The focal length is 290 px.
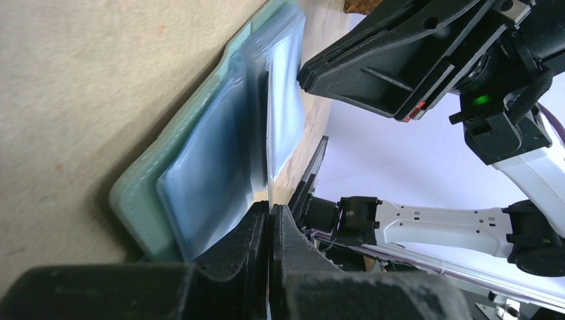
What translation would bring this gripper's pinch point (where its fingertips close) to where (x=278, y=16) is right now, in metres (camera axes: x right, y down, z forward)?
(0.003, -0.103, 0.006)

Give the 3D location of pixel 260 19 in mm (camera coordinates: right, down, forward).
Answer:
(-13, -71, 143)

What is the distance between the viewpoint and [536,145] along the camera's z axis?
28.5 centimetres

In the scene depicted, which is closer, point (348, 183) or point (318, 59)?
point (318, 59)

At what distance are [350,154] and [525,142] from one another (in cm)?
53.0

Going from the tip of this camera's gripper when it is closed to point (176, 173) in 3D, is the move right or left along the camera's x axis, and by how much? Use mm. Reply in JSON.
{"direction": "left", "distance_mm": 27}

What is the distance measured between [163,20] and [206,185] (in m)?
0.059

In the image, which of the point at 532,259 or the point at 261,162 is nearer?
the point at 261,162

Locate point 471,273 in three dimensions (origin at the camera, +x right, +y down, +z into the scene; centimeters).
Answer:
(54.9, 33.3, 84.3)

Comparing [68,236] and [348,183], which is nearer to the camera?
[68,236]

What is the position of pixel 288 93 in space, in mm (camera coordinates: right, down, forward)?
(1, -39, 168)

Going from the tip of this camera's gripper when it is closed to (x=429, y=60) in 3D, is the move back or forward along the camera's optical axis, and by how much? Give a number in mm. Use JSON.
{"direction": "forward", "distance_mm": 42}

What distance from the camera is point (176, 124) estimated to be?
88 mm

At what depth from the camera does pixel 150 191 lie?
83mm

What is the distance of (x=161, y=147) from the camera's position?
8.3cm

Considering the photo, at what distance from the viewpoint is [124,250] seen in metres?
0.091

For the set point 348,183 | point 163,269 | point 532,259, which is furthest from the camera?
point 348,183

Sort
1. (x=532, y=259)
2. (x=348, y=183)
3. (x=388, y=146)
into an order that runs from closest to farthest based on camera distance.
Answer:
(x=532, y=259), (x=388, y=146), (x=348, y=183)

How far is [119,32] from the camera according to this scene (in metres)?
0.069

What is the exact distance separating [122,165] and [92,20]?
3.7 cm

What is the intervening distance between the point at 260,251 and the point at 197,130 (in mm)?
44

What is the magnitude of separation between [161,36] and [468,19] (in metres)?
0.181

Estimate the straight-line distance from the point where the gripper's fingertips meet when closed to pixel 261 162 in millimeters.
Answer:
30

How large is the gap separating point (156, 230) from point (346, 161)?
76.5 cm

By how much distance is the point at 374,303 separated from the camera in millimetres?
30

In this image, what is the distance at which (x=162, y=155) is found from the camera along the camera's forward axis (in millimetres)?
84

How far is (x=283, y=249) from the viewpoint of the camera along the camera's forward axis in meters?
0.085
